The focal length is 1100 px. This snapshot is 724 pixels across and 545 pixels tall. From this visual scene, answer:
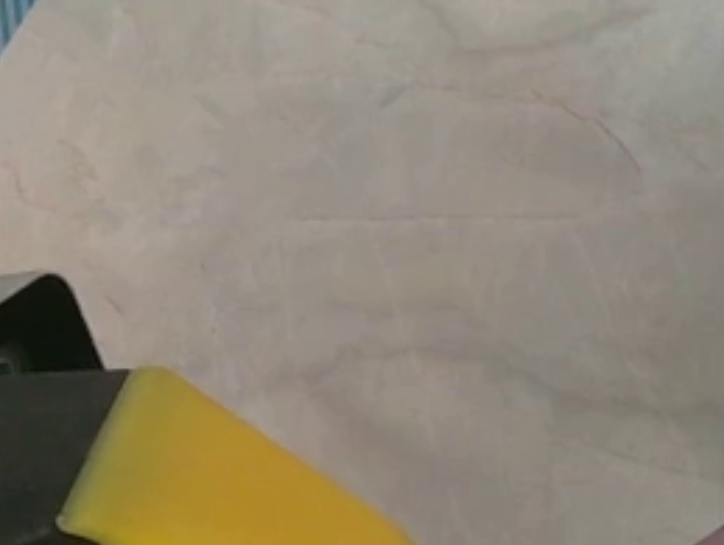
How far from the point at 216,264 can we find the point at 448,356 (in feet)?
0.354

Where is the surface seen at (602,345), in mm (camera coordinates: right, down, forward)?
(63, 20, 298)

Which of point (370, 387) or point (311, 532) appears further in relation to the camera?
point (370, 387)

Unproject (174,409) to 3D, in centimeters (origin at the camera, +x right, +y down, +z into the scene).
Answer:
(-2.0, 1.4, 11.4)

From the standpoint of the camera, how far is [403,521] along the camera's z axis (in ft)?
0.994

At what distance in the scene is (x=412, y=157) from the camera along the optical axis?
1.204 ft

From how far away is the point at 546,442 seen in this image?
0.293 metres

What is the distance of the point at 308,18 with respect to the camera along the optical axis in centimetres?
42.9

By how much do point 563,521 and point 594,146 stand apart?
0.112 meters

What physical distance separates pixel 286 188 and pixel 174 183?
2.26 inches

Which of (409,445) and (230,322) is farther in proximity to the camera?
(230,322)

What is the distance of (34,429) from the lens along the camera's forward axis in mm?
112

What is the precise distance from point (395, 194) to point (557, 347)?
0.279ft

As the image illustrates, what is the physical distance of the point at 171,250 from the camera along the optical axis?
410 mm

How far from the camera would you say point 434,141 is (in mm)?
365

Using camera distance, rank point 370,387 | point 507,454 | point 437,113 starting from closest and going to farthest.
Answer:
point 507,454 → point 370,387 → point 437,113

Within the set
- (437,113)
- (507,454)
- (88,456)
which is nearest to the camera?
(88,456)

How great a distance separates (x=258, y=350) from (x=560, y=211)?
10.6 centimetres

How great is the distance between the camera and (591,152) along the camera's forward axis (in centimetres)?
33.1

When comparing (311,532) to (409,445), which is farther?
(409,445)

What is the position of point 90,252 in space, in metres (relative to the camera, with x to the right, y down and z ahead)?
(-0.109, -0.008, 0.436)

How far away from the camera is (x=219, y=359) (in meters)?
0.371

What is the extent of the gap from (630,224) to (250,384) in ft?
0.418
